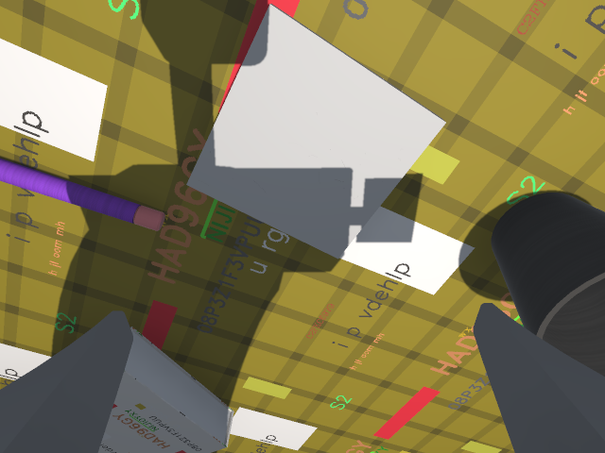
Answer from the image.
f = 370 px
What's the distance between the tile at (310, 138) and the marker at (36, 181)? 145 millimeters
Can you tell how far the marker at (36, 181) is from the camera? 198 millimeters
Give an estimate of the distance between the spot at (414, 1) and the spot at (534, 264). 131 millimeters
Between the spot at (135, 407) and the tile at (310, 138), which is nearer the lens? the tile at (310, 138)
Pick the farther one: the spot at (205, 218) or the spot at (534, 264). the spot at (205, 218)
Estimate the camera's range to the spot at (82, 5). 163 millimeters
